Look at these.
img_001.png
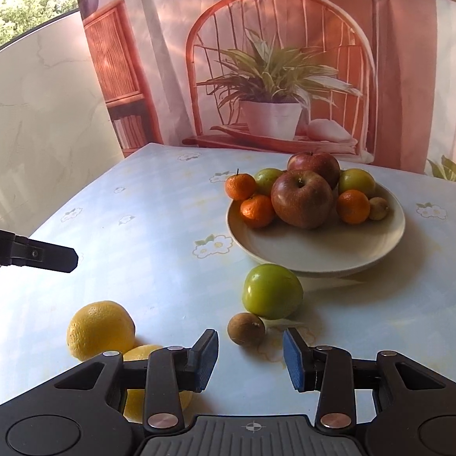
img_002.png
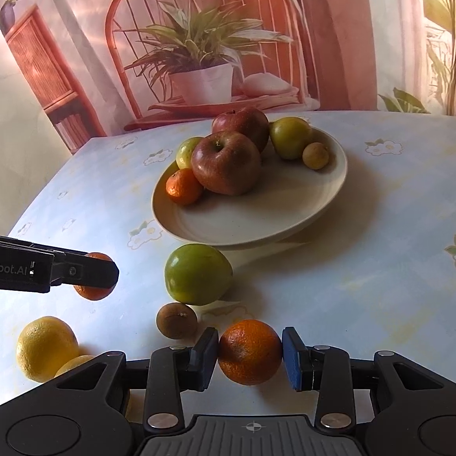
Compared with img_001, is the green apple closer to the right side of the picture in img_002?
no
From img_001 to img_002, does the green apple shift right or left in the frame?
left
